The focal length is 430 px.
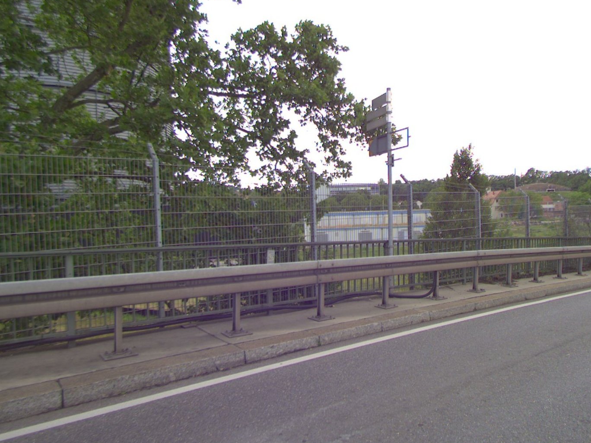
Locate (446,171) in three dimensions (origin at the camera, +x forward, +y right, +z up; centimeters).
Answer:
(1385, 500, 162)

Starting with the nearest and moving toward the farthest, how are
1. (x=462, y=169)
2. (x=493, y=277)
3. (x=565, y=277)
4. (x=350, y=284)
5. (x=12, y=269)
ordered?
1. (x=12, y=269)
2. (x=350, y=284)
3. (x=493, y=277)
4. (x=565, y=277)
5. (x=462, y=169)

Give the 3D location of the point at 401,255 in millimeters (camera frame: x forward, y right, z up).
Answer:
(8302, 2106, -644)

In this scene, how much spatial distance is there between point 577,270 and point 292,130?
9212 mm

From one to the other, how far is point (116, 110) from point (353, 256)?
5.47 metres

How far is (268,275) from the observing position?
17.9 ft

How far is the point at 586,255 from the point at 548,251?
2225 millimetres

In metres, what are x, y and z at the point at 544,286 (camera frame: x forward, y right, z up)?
(8.90, 5.41, -1.35)

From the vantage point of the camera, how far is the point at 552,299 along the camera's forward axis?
8.09m

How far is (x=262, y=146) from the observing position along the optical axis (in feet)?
37.5

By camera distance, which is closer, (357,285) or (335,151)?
(357,285)

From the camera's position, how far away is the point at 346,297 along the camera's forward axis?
30.4 metres

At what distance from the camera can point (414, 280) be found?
8457mm

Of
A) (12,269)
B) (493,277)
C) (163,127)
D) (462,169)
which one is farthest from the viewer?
(462,169)

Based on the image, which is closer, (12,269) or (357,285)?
(12,269)

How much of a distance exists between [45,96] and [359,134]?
6.13m

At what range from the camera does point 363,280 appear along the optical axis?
7.55 meters

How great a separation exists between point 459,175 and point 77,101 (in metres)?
10.9

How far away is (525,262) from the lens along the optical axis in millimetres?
10783

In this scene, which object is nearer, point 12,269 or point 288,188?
point 12,269

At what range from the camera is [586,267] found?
12.7m

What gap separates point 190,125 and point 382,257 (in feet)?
13.5

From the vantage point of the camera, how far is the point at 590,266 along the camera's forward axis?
12.9 meters
